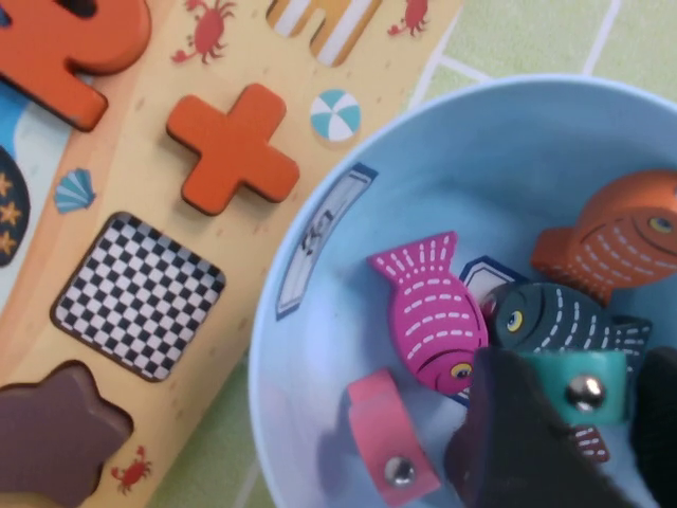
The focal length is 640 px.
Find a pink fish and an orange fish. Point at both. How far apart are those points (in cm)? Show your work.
Pink fish: at (428, 311), depth ≈ 15.4 cm
Orange fish: at (624, 237), depth ≈ 14.0 cm
Gap in the image plane ≈ 4.4 cm
Depth gap = 15.4 - 14.0 = 1.4 cm
Straight-line distance = √(gap in the image plane² + depth gap²) = √(4.4² + 1.4²) = 4.6 cm
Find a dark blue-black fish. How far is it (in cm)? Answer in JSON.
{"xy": [555, 319], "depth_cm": 15.2}
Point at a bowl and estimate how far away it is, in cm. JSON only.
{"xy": [317, 349], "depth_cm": 16.1}
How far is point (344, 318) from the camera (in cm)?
16.4
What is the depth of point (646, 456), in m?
0.116
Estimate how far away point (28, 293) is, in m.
0.166
